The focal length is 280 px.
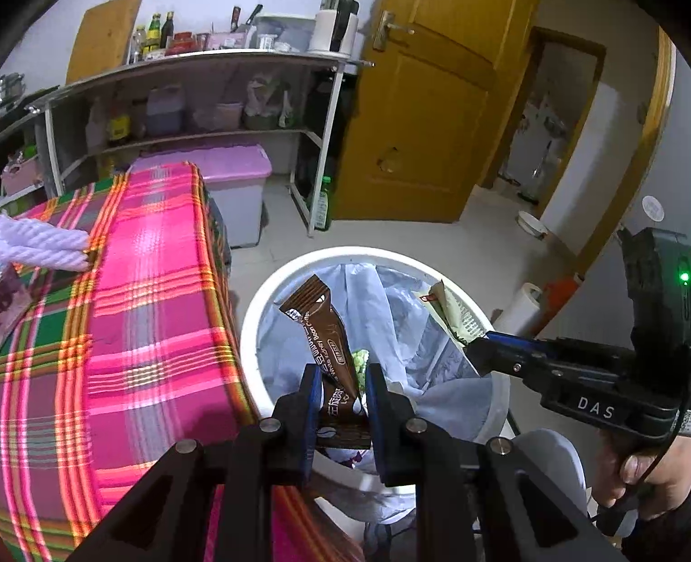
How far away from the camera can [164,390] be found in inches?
4.95

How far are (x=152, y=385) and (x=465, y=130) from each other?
148.0 cm

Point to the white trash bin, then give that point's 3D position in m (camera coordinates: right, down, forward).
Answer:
[302, 266], at (-0.041, -0.014, 0.265)

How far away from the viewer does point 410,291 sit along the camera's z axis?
317 mm

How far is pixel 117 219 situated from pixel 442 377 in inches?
16.61

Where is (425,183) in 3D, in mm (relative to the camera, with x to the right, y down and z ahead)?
(400, -493, 1301)

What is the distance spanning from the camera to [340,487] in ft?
0.456

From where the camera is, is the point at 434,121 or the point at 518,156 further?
the point at 518,156

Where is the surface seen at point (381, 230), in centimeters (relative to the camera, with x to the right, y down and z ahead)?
(17.0, -24.0, 130.9)

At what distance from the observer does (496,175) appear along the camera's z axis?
7.970ft

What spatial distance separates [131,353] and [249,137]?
1.170 m

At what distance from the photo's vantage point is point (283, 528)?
89mm

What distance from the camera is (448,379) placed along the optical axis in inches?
11.57

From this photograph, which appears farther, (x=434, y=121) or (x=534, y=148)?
(x=534, y=148)

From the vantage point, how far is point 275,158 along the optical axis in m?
1.295

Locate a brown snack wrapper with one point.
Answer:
(321, 326)

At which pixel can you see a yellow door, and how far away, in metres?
(425, 109), 1.011 metres

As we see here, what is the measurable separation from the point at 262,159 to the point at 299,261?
0.784 meters

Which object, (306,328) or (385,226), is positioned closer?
(306,328)

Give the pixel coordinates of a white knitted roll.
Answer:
(35,245)

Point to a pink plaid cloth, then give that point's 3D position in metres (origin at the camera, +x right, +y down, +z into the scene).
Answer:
[135, 326], at (-0.144, 0.029, 0.150)

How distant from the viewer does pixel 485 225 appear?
5.628 feet
